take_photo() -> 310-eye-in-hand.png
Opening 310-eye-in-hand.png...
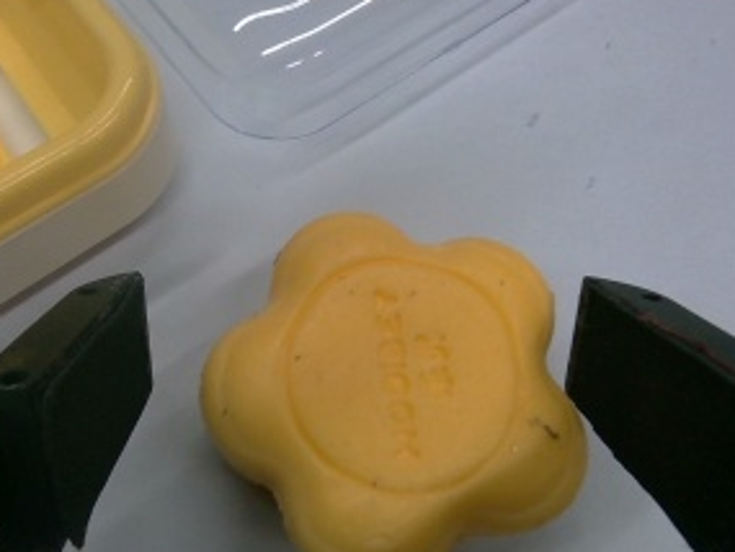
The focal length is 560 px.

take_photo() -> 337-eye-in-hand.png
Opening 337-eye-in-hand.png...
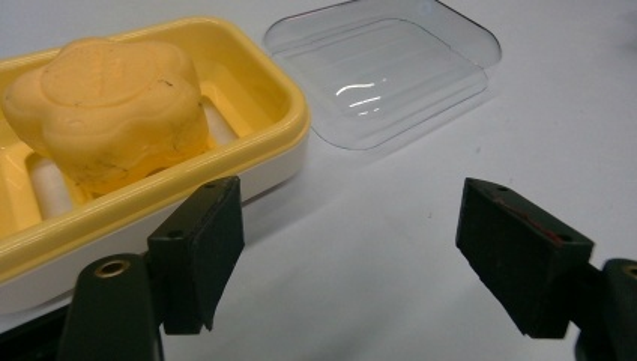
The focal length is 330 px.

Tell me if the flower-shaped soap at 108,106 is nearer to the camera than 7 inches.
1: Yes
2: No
1
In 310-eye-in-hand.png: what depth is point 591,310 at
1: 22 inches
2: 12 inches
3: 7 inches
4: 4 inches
4
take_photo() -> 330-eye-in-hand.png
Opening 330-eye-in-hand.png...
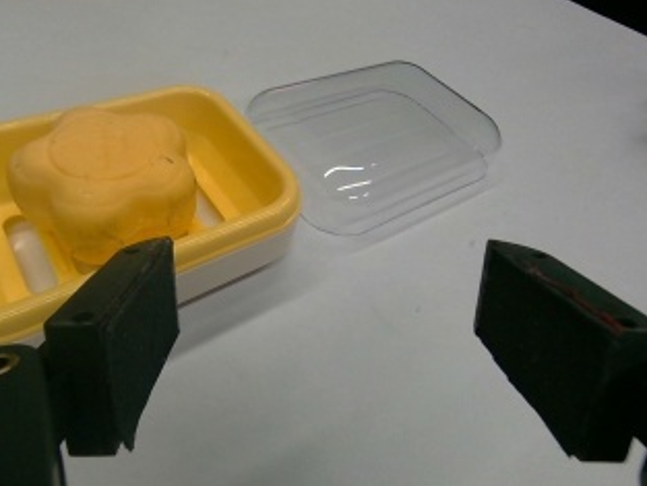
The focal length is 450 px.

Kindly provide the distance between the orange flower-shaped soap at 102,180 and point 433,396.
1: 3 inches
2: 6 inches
2
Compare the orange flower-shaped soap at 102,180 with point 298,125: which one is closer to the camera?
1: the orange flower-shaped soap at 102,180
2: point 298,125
1
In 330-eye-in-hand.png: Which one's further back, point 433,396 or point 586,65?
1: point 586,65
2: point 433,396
1
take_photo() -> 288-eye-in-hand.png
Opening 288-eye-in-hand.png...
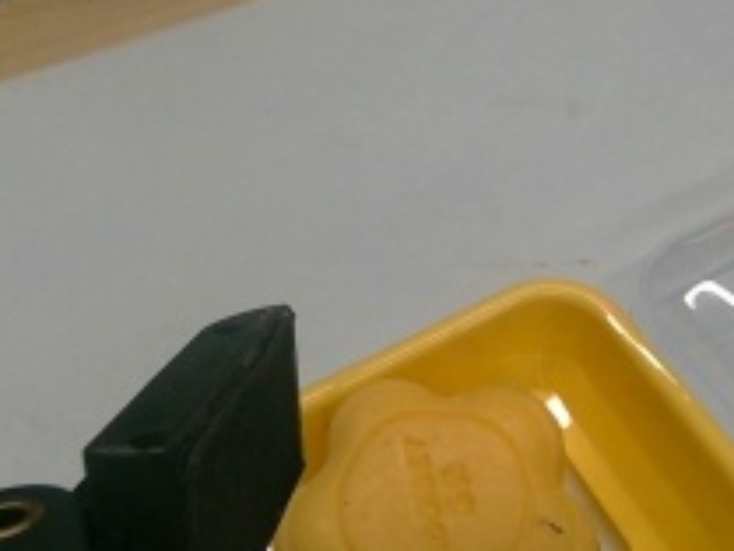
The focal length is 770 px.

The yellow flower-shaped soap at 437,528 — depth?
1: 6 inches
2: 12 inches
1
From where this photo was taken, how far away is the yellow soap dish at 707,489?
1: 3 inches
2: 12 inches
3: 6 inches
3
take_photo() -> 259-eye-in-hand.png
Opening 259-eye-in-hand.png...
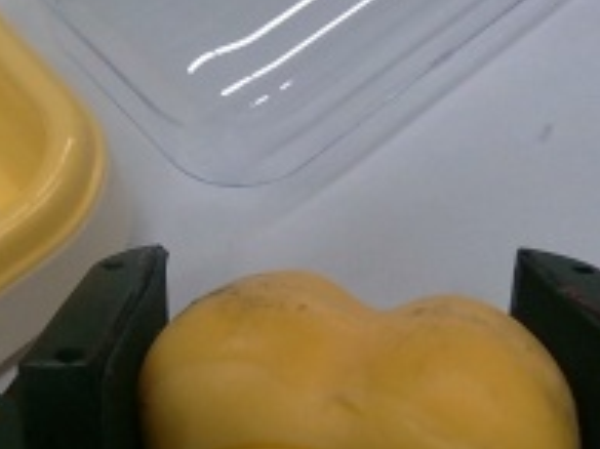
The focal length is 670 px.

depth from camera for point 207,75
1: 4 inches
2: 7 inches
2
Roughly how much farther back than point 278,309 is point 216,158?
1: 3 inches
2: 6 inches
1
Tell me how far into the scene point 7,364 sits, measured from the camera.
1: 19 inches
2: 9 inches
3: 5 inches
3
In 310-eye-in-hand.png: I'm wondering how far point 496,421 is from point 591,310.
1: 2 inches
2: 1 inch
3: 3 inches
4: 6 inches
2
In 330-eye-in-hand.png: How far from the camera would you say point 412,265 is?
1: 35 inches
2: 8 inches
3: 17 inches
2
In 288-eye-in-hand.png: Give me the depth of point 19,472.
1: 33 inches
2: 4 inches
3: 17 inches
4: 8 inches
4
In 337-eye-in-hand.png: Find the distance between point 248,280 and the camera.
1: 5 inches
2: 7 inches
1
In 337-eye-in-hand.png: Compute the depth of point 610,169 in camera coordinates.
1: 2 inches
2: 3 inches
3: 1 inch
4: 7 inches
4
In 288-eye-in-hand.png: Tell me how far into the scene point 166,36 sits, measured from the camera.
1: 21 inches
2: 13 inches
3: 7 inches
2
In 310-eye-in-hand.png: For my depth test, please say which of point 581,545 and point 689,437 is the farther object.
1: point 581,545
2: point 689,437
1
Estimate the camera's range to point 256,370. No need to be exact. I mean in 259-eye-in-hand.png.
3 inches.
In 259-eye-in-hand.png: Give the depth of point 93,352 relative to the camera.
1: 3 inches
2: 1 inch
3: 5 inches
1
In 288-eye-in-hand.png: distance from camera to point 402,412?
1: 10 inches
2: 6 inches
2
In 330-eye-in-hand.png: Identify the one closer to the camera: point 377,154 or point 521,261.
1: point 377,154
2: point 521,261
2
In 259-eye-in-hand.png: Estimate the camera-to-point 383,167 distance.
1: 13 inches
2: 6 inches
2
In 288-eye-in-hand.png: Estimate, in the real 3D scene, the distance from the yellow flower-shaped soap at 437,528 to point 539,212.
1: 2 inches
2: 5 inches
2
